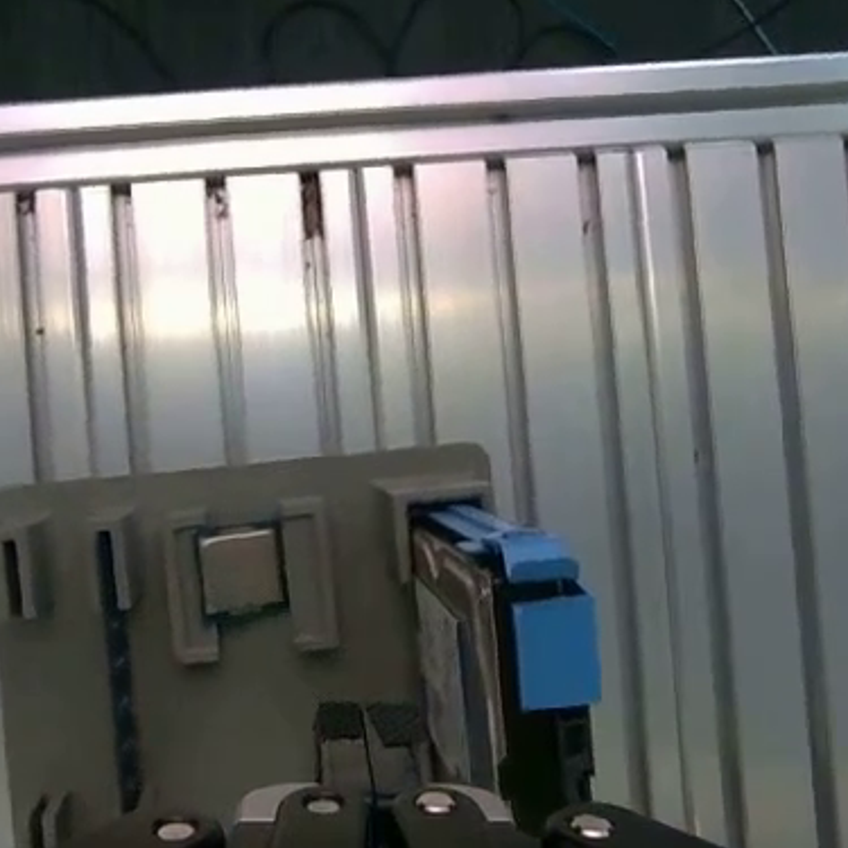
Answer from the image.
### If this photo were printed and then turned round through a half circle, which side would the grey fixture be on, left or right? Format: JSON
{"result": "right"}

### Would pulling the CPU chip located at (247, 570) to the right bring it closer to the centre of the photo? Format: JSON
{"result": "yes"}

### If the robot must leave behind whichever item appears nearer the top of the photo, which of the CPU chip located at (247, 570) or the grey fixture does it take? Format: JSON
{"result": "the grey fixture"}

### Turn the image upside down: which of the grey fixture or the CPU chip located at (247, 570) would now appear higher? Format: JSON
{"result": "the grey fixture"}

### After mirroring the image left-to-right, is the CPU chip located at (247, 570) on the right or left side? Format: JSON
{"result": "right"}

